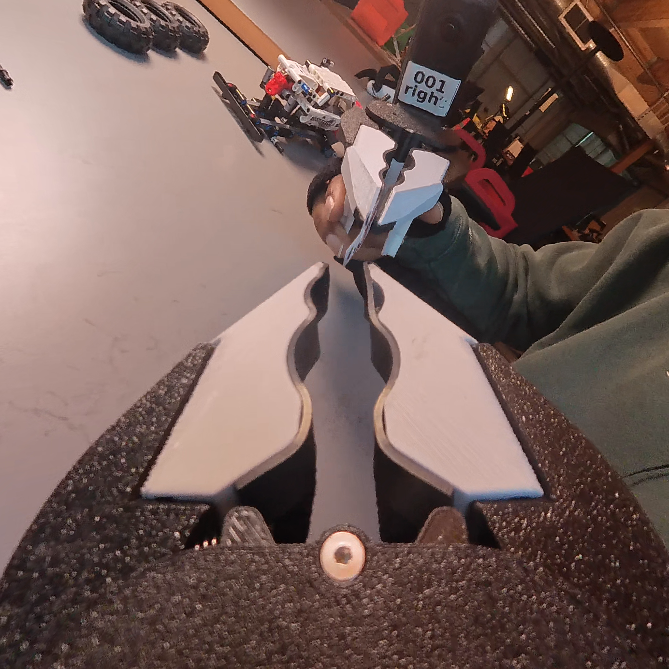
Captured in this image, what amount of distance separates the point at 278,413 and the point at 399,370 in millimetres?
29

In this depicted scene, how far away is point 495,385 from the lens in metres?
0.084

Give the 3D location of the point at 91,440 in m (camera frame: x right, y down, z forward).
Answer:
(-0.098, 0.042, 0.166)

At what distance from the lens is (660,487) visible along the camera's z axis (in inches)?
8.81

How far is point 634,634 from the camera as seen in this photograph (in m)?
0.049

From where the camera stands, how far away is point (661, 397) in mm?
255

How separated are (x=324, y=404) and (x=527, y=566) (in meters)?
0.213

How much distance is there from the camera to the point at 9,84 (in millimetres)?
244

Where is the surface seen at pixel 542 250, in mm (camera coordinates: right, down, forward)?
(252, -103, 452)

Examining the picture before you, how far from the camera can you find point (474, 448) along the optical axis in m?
0.072

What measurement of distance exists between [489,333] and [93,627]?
1.524 ft

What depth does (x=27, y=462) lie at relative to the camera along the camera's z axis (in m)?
0.150

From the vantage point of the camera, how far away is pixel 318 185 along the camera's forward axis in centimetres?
25.9

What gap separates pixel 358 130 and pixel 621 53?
4.116 meters

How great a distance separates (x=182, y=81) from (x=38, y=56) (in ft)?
0.472

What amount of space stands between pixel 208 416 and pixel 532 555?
0.198 ft

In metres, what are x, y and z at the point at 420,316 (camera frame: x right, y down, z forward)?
(0.024, -0.005, 0.106)

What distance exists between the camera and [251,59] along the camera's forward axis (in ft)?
1.886
